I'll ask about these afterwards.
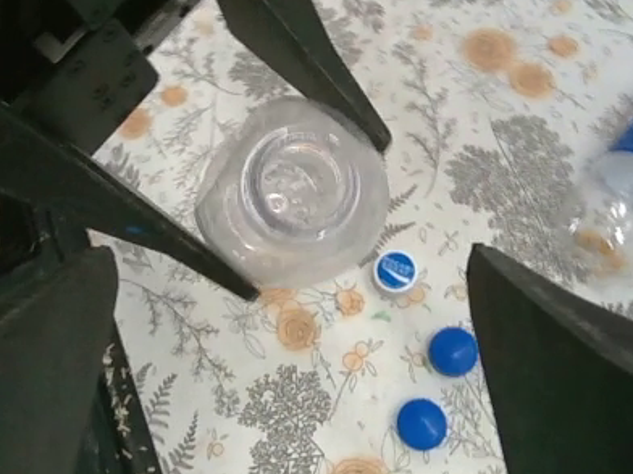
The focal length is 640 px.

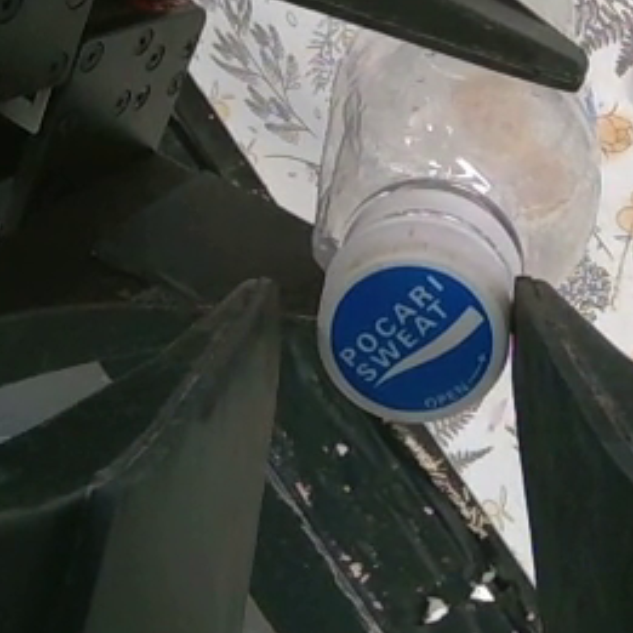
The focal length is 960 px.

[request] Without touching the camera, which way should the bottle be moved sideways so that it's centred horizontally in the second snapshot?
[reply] Left.
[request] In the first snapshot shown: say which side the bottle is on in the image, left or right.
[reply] Right.
